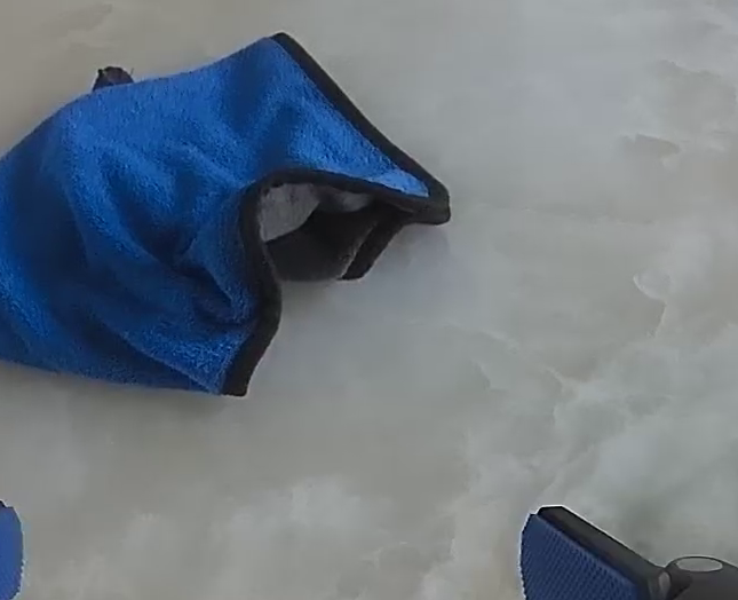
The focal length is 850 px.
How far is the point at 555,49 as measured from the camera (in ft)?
1.536

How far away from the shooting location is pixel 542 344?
1.096 ft

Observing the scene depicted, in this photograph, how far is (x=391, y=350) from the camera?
33.5 cm

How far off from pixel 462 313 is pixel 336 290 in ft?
0.174

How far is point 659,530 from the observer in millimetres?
280

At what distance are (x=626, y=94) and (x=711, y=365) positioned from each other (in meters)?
0.179

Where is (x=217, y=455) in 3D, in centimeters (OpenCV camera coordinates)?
(-5.5, 5.7, 30.7)

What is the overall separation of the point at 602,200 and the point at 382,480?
6.85 inches

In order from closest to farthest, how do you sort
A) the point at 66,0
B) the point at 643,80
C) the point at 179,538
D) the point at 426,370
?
the point at 179,538, the point at 426,370, the point at 643,80, the point at 66,0

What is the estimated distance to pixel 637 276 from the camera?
13.99 inches

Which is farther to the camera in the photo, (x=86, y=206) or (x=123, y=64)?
(x=123, y=64)

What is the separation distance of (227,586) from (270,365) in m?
0.092

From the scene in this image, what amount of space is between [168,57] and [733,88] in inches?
12.86

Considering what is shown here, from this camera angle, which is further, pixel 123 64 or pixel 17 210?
pixel 123 64

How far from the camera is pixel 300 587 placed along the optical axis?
0.272m

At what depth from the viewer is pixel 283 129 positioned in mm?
396

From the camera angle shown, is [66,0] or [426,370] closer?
[426,370]

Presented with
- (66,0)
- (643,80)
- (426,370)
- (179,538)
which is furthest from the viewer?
(66,0)

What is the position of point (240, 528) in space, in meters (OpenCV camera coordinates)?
(-0.044, 0.079, 0.288)

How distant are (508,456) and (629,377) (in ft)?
0.200

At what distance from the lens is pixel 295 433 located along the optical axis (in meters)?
0.312

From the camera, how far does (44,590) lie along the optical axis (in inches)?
10.72

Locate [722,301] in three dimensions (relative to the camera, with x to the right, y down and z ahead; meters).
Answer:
(0.152, 0.000, 0.344)
